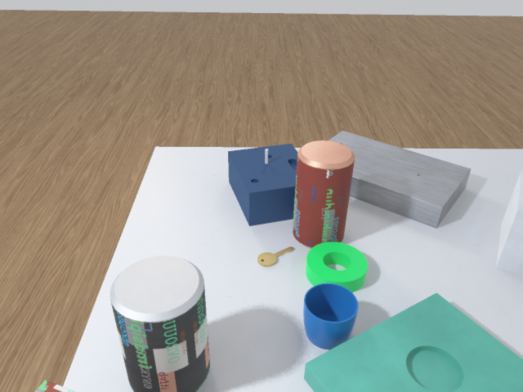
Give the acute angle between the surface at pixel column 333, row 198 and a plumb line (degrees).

0 degrees

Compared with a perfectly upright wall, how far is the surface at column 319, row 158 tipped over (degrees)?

89 degrees

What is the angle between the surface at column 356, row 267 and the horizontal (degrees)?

0 degrees

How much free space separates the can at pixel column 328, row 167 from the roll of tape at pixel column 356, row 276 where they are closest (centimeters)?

0.5 cm

